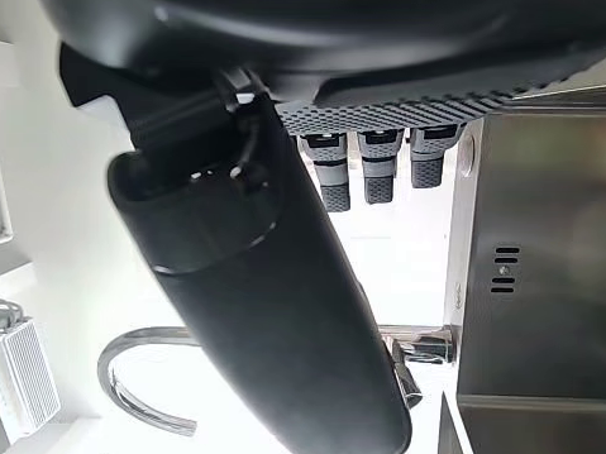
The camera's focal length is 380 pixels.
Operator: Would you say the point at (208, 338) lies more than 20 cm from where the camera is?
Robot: no
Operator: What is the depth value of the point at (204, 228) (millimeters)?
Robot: 58
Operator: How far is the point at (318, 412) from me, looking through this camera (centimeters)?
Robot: 7.5
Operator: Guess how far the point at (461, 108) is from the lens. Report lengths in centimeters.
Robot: 7.7
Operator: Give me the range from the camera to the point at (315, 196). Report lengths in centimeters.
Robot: 6.4
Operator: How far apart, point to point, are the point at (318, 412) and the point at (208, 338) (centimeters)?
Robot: 2.7
